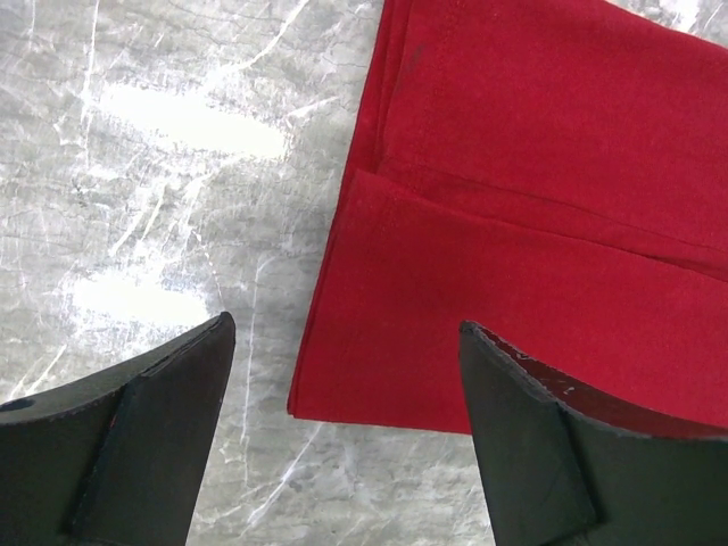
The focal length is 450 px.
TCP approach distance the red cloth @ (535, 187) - 10.7 centimeters
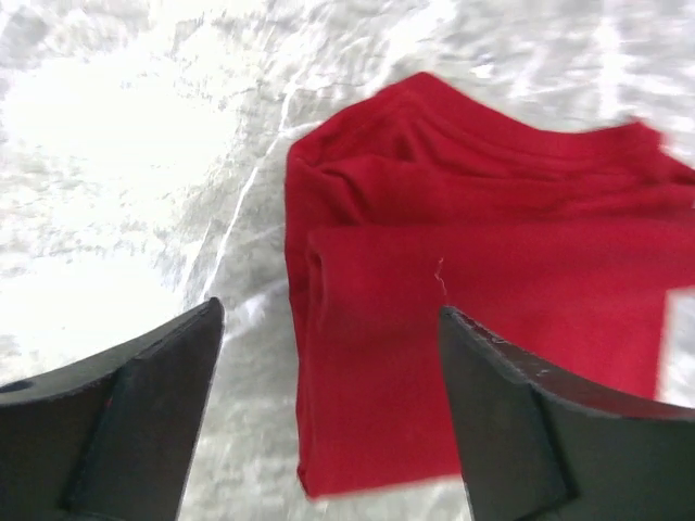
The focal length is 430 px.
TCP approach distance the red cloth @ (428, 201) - 9.6 centimeters
